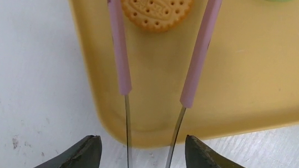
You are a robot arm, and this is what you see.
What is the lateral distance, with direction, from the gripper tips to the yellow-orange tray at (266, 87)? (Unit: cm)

Right by 8.6 cm

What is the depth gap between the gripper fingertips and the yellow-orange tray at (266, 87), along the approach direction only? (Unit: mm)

38 mm

